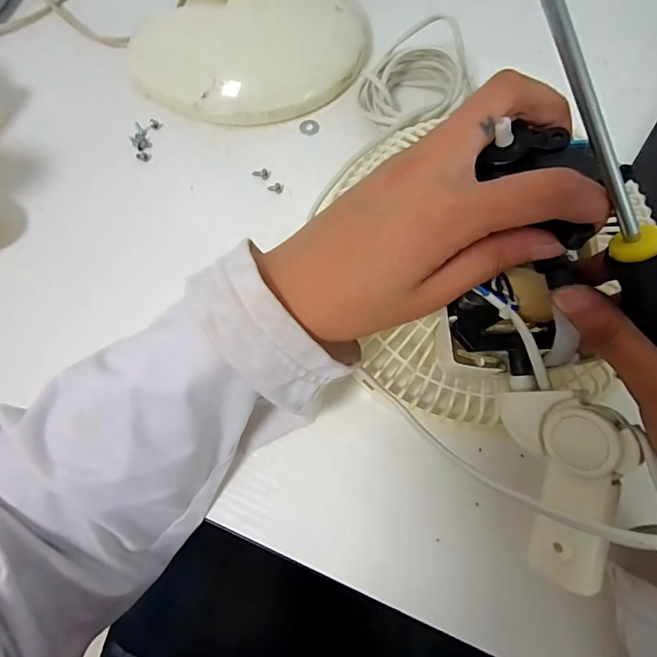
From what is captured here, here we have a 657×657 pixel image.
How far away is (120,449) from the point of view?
7.40 inches

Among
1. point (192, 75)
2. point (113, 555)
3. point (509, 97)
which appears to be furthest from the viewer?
point (192, 75)

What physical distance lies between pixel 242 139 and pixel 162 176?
70 millimetres

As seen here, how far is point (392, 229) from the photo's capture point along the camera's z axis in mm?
154

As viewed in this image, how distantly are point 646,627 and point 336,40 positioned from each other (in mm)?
417

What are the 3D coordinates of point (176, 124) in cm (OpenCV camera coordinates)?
(-12.7, -17.0, 34.0)

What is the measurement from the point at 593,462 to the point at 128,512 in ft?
0.696

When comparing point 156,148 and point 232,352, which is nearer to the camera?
point 232,352

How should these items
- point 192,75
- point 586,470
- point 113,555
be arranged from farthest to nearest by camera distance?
point 192,75 > point 113,555 > point 586,470

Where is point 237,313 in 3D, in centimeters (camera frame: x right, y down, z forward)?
(-3.7, -0.6, 17.1)

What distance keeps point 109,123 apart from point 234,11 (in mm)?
136

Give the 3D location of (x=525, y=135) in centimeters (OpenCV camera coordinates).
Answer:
(7.4, -7.3, 15.3)

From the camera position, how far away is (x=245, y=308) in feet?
0.559

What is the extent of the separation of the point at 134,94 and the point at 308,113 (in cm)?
14.9

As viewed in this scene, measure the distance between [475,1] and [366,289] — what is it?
1.327ft

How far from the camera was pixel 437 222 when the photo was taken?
0.145 m

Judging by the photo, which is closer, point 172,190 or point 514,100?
point 514,100

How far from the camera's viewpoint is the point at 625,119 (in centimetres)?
32.6

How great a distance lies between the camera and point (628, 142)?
1.059 feet

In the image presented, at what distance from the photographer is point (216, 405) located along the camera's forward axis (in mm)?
196

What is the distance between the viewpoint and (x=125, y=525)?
0.219m

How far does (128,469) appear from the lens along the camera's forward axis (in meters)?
0.194

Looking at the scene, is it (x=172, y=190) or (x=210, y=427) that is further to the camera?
(x=172, y=190)
